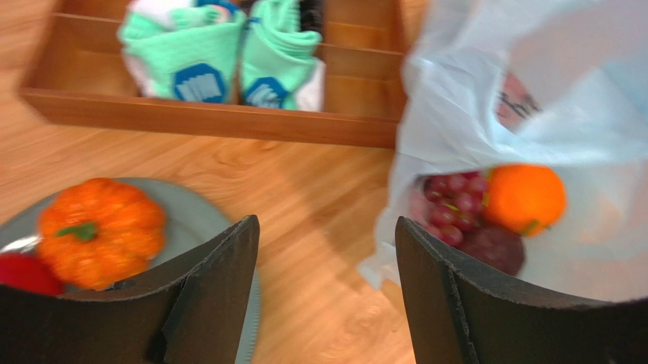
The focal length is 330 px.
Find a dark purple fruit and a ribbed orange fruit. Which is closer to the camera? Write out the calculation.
Dark purple fruit: at (494, 248), depth: about 27.8 cm
Ribbed orange fruit: at (100, 231), depth: about 22.3 cm
Compare the depths: 22.3 < 27.8
Closer to the camera: ribbed orange fruit
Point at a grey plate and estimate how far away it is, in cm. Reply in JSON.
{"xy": [194, 220], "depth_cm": 27.9}
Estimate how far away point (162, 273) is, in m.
0.082
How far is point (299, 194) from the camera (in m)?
0.322
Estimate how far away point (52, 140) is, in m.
0.302
